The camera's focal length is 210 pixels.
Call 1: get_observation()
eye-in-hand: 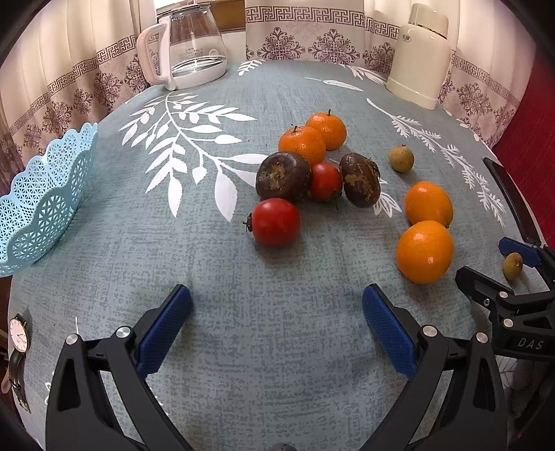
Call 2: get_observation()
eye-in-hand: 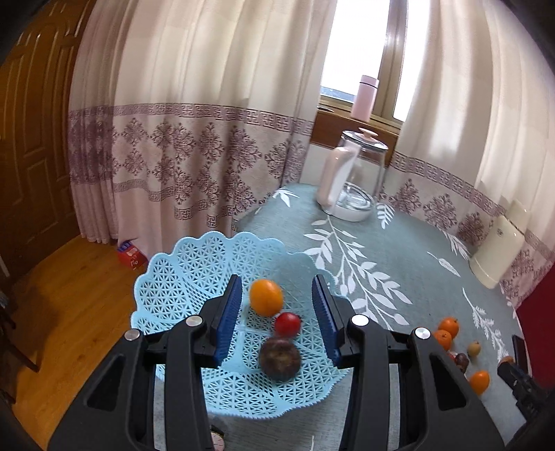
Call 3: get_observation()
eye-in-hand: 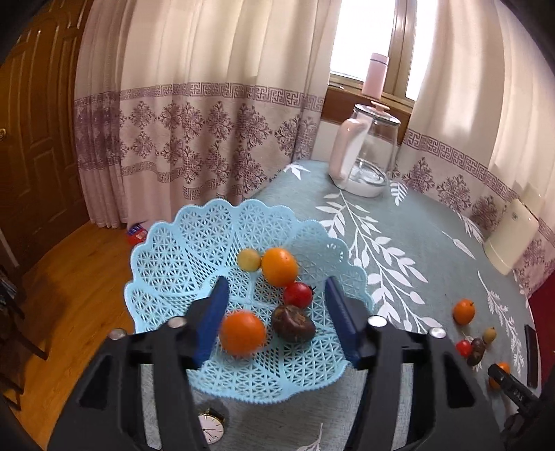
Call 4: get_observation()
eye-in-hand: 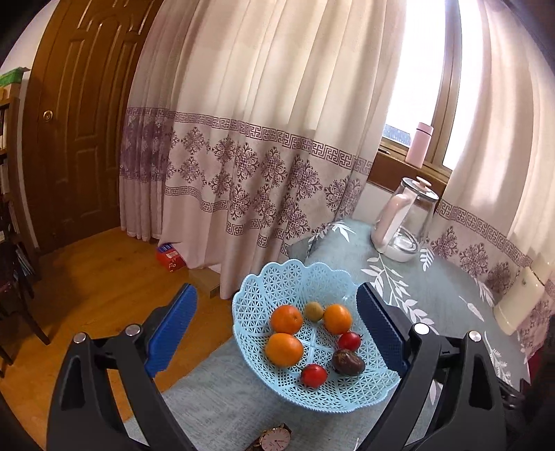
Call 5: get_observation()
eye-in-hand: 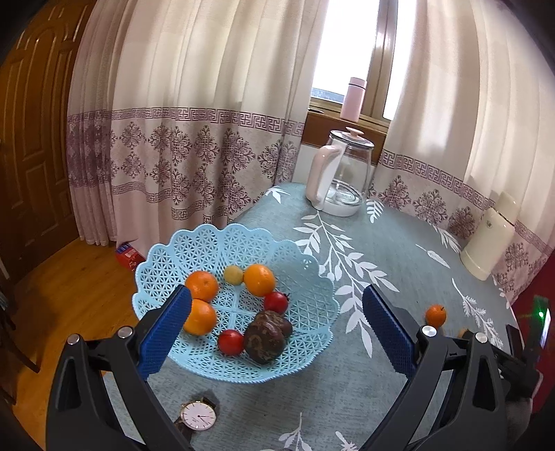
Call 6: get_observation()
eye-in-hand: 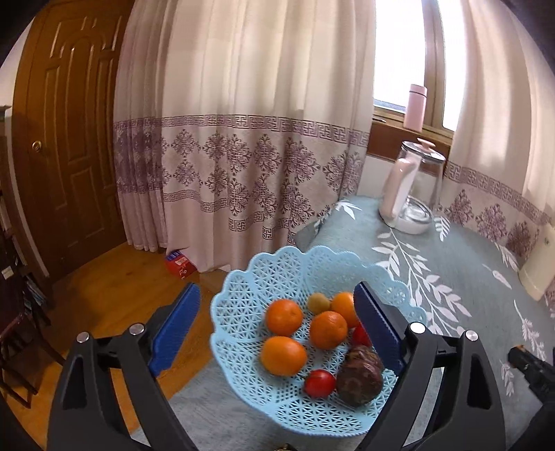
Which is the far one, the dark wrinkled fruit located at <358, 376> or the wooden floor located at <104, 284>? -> the wooden floor
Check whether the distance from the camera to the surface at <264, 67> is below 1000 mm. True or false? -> true
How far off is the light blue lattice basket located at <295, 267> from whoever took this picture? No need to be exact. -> 258 mm
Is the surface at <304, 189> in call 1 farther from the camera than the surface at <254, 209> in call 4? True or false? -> false
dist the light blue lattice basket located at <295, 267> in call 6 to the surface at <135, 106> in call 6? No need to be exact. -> 1255 mm
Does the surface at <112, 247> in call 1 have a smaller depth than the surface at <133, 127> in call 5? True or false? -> true
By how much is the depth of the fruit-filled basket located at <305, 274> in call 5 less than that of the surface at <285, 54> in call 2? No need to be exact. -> 213 mm
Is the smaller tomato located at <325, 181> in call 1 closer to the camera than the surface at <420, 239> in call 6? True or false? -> true
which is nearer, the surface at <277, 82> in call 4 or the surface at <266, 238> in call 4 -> the surface at <277, 82> in call 4
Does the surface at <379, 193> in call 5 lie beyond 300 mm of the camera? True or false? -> true
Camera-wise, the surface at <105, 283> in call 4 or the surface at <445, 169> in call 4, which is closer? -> the surface at <445, 169> in call 4
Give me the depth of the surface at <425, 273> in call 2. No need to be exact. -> 356 mm
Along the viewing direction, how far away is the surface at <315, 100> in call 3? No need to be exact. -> 561 mm
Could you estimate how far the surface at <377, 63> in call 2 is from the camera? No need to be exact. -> 565 mm
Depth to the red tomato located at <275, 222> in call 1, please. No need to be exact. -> 117 mm
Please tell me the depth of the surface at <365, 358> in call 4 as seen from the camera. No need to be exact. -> 219 mm
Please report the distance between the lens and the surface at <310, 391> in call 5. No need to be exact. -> 171 mm
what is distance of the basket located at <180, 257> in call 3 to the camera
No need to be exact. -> 209 mm
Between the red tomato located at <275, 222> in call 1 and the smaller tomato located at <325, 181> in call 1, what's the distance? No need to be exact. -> 49 mm
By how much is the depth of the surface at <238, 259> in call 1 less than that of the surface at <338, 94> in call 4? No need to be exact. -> 448 mm
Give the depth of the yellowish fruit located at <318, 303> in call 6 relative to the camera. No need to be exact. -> 229 mm
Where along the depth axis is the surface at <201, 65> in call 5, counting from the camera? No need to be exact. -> 548 mm
